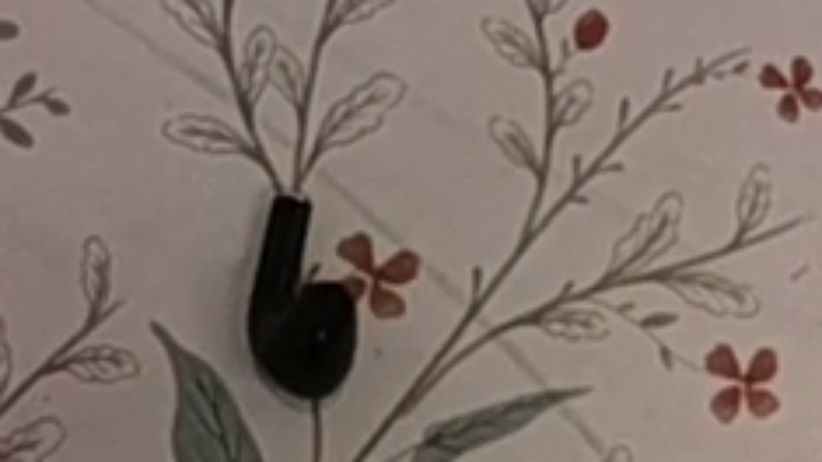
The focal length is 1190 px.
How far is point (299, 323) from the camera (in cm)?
16.6
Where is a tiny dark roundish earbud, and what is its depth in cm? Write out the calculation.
Location: (299, 323)
Endpoints: (302, 201), (302, 400)
Apparent span = 400 - 201 = 199 px
Actual span ≈ 3.0 cm
Depth = focal length · actual span / apparent span = 1190 · 3.0 / 199 = 17.9 cm
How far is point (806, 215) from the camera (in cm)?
20.2
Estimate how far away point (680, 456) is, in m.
0.185
